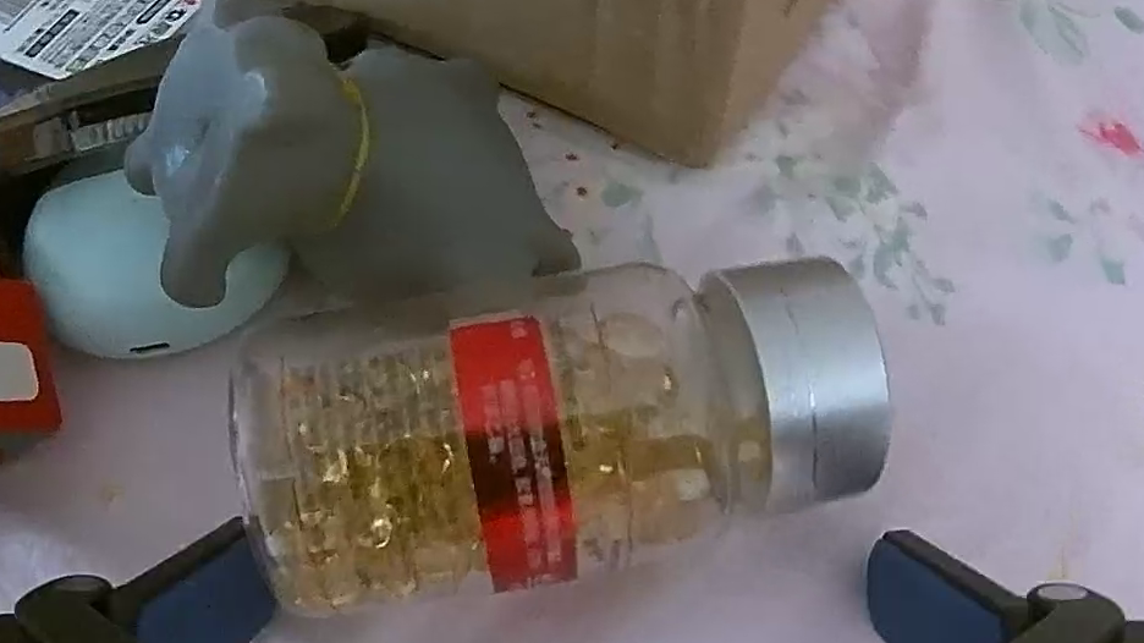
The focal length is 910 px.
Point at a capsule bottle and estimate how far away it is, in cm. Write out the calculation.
Location: (546, 433)
Opposite edges: (240, 479), (885, 378)
Span in pixels = √((885 − 240)² + (479 − 378)²) = 653 px
Physical span ≈ 9.1 cm
Distance from the camera = focal length × physical span ÷ span in pixels = 910 × 9.1 ÷ 653 = 12.7 cm
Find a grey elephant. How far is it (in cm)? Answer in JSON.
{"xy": [339, 152], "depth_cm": 12.9}
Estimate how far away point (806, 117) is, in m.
0.196
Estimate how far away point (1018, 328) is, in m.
0.172
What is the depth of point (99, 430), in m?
0.157
